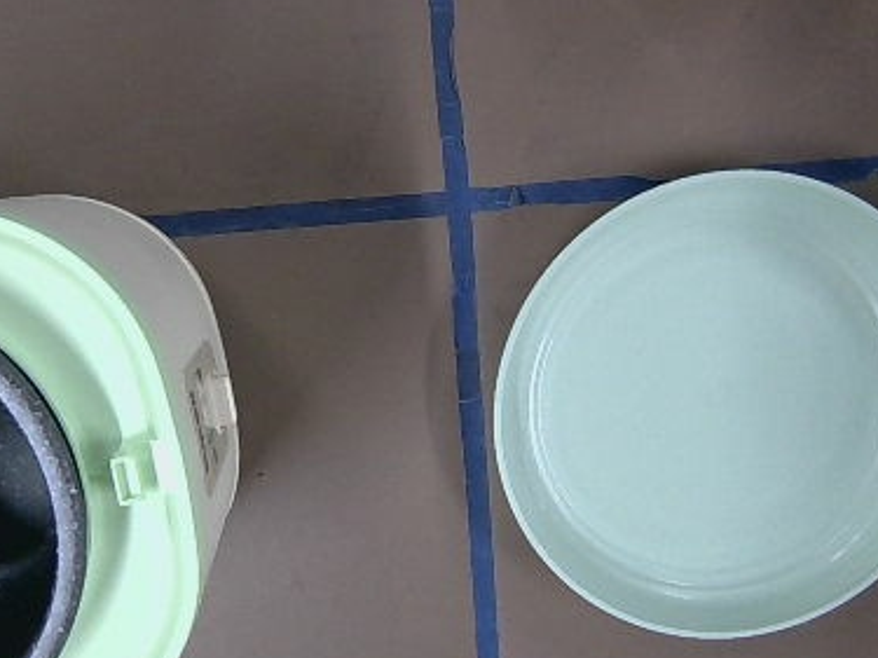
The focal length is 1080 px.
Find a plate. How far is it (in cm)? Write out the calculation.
Location: (729, 408)
Edge pixels: (730, 172), (730, 635)
Apparent span = 635 − 172 = 463 px
Physical span ≈ 20.1 cm
Distance = focal length × physical span / apparent span = 1080 × 20.1 / 463 = 46.9 cm
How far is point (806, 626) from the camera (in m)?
0.497
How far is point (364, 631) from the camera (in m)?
0.485
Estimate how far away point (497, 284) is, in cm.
45.8
